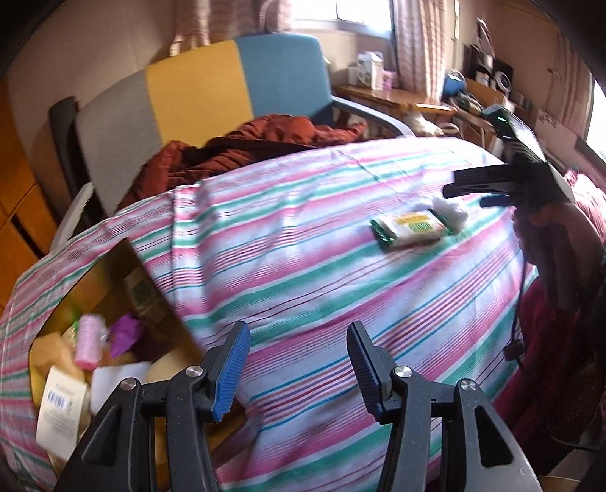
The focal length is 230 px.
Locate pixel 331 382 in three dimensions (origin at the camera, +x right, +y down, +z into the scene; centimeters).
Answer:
(2.9, 10.1, 18.1)

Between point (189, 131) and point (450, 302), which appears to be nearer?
point (450, 302)

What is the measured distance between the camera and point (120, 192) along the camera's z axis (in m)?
0.757

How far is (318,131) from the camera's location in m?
0.586

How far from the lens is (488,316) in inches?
7.92

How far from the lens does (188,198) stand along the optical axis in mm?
396

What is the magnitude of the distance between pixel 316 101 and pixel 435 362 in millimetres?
1057

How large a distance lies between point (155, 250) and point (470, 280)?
1.445ft

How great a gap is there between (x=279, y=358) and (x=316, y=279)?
0.096 meters

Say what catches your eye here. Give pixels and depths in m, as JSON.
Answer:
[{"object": "gold box", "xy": [114, 273], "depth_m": 0.256}, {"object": "rust-red garment", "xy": [242, 148], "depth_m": 0.513}, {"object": "packet", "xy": [411, 227], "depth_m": 0.275}]

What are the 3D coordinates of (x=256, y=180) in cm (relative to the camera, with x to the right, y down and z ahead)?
(-7.6, -15.3, 40.1)

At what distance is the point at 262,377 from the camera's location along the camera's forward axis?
0.620 feet

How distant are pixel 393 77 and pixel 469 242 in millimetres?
1458

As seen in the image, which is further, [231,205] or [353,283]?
[231,205]

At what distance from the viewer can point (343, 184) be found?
37.8 cm

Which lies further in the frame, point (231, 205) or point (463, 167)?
point (463, 167)

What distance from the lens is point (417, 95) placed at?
1.006m

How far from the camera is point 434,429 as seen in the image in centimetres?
14.1
